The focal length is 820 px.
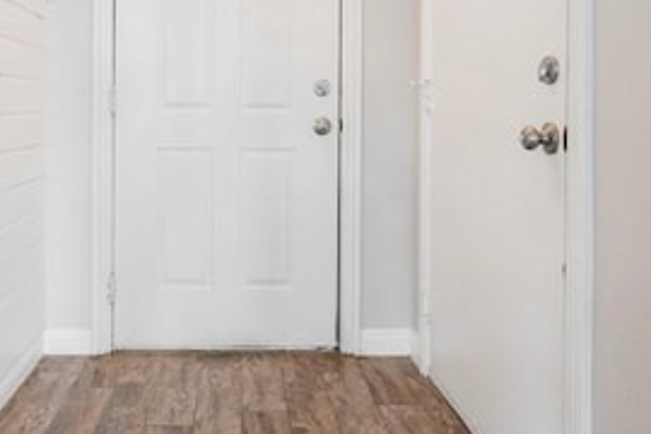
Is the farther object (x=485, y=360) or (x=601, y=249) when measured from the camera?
(x=485, y=360)

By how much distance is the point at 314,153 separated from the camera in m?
3.04

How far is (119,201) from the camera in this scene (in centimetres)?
298

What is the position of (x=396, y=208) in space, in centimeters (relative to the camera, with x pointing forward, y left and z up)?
(310, -25, 4)

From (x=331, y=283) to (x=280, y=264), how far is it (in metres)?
0.20

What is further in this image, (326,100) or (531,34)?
(326,100)

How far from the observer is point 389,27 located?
3008mm

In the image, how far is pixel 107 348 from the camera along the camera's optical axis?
3004 mm

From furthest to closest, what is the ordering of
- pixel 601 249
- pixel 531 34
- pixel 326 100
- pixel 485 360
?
pixel 326 100 > pixel 485 360 > pixel 531 34 > pixel 601 249

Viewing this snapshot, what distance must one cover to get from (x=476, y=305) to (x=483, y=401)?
0.81ft

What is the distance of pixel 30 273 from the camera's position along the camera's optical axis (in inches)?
109

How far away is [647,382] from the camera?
55.6 inches

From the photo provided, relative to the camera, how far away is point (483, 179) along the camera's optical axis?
2241 mm

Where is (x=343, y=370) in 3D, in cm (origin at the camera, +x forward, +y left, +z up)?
(294, -5, -51)

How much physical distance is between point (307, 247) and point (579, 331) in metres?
1.56

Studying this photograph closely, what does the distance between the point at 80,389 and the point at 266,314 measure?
0.75m

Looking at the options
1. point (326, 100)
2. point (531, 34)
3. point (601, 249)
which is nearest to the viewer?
point (601, 249)

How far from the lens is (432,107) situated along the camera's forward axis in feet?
9.08

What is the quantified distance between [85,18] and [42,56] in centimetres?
22

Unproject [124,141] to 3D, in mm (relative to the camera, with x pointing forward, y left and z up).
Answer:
(2945, 742, 279)

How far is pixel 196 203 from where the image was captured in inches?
119

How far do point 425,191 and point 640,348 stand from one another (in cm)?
150
